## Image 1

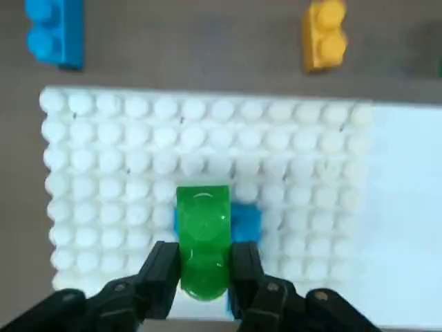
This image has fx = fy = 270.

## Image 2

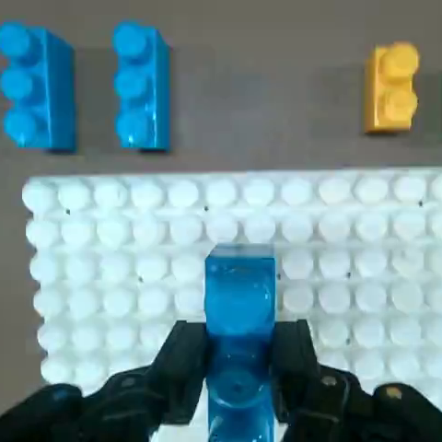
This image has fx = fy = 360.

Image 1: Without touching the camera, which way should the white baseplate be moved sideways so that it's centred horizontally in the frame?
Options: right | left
left
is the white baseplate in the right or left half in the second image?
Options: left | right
right
